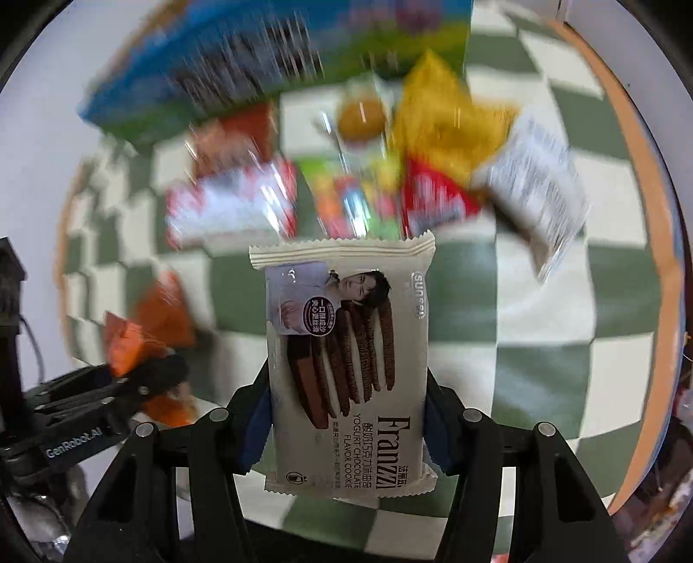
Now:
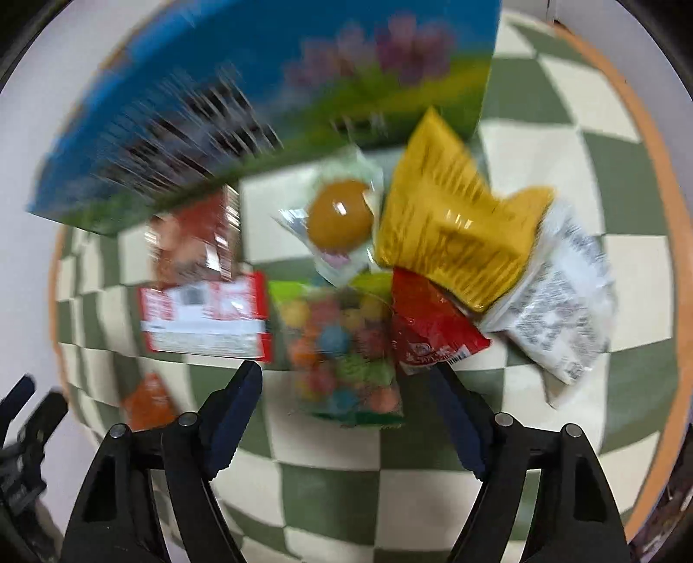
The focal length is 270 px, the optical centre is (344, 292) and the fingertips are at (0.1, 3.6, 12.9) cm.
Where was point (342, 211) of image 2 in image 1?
[363, 114]
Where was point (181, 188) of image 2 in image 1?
[232, 102]
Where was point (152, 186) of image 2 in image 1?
[208, 96]
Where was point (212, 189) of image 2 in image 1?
[257, 102]
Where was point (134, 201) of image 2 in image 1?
[185, 110]
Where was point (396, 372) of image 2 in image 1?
[403, 227]
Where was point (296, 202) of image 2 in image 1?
[326, 110]
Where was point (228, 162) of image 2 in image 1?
[278, 80]
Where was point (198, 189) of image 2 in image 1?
[245, 102]
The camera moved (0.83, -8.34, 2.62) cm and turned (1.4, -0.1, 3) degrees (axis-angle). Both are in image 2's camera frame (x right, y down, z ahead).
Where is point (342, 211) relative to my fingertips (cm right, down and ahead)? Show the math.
Same point in image 1: (363, 114)
Lens distortion: too large to triangulate
Estimated depth ≈ 14.0 cm
Right of the camera ≈ -0.1 cm
Down from the camera ≈ -4.4 cm
From the fingertips = (right, down, depth) - fingertips = (-0.1, -4.4, 14.0) - (0.1, 3.6, 12.9) = (-0.2, -8.0, 1.1) cm
Between the fingers? no
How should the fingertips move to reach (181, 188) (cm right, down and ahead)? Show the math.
Same point in image 1: (232, 102)
Lens distortion: too large to triangulate
Estimated depth ≈ 15.1 cm
Right of the camera ≈ -11.2 cm
Down from the camera ≈ -7.2 cm
From the fingertips = (right, down, depth) - fingertips = (-11.2, -7.2, 15.1) - (0.1, 3.6, 12.9) = (-11.3, -10.8, 2.2) cm
Between the fingers? no
